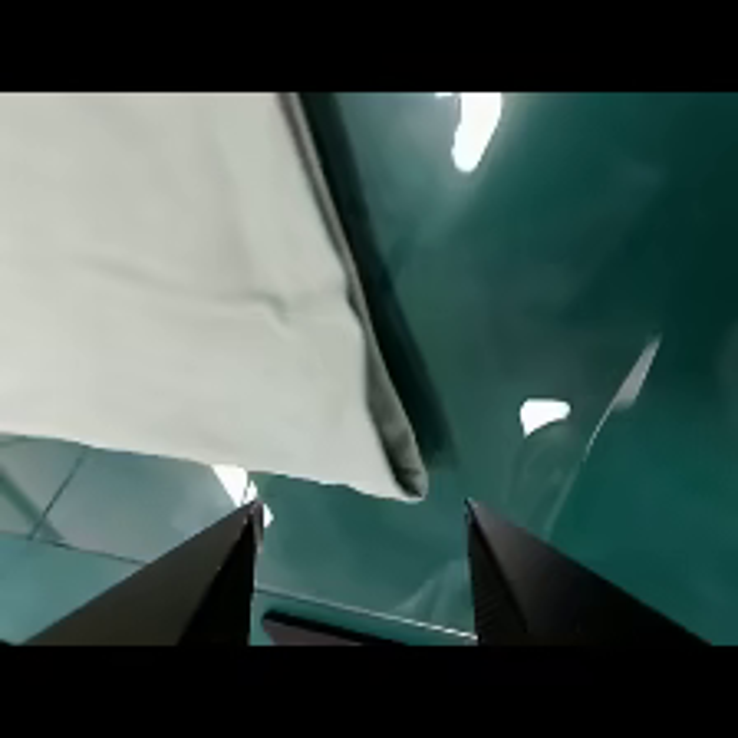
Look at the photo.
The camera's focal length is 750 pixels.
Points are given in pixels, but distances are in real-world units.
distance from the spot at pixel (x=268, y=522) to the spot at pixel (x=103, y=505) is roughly 9 cm
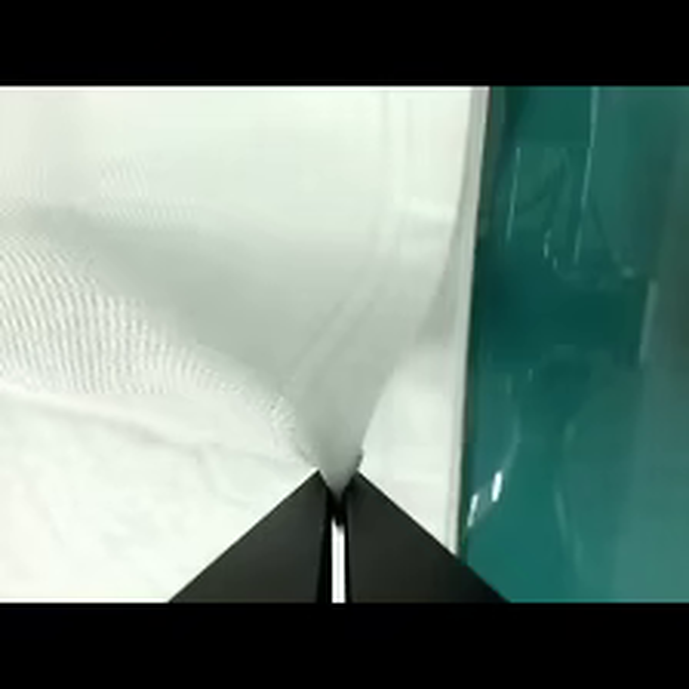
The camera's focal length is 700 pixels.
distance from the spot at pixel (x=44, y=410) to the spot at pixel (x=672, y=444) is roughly 21 cm
